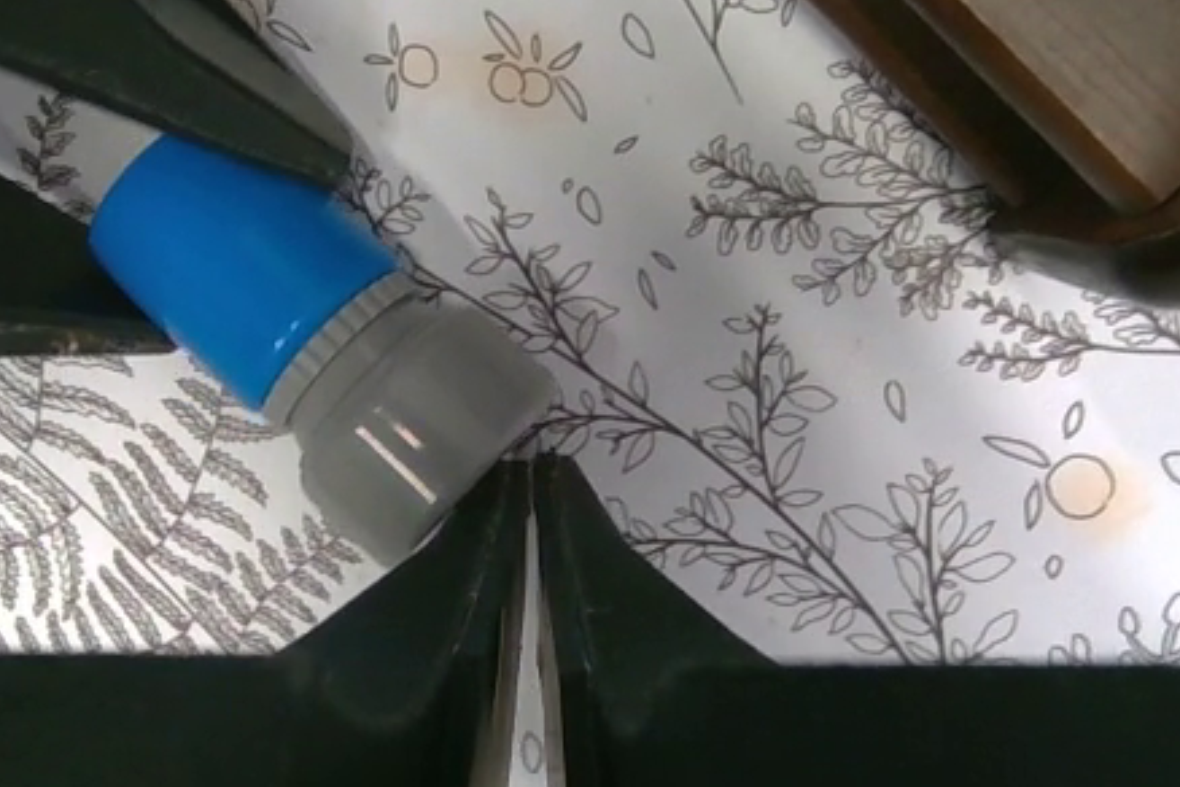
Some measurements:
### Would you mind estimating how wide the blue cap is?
0.03 m

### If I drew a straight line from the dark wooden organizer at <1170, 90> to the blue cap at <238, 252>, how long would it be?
0.10 m

